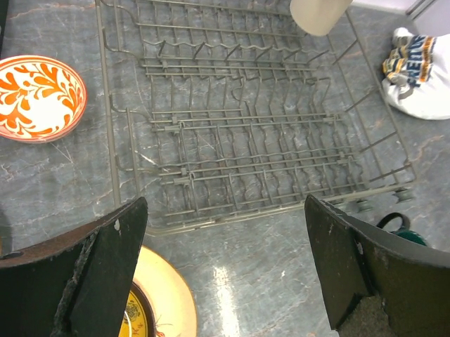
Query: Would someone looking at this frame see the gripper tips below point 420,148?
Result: Yes.
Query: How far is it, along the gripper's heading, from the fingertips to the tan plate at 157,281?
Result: Roughly 2.5 cm.
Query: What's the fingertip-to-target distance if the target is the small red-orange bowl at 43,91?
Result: Roughly 34.7 cm.
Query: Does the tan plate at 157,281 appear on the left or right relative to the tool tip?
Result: Left.
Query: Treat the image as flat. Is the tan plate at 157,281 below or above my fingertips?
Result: Below.
